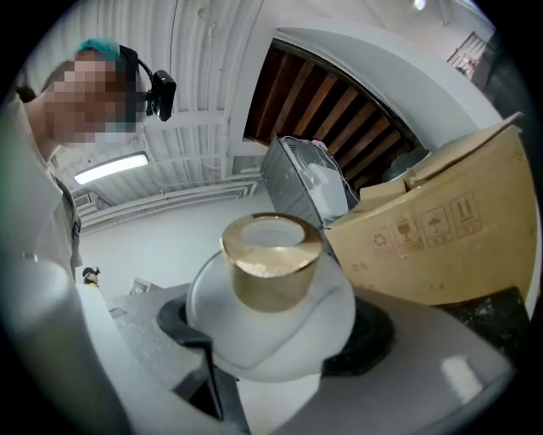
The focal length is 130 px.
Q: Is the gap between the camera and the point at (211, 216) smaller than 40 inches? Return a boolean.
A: False
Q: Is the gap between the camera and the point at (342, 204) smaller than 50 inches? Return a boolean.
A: True
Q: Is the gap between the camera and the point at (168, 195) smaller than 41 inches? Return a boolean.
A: False
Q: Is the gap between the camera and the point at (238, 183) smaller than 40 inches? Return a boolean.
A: False
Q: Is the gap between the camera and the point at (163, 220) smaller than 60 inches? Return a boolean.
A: False
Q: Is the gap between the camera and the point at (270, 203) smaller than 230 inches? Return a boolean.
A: True
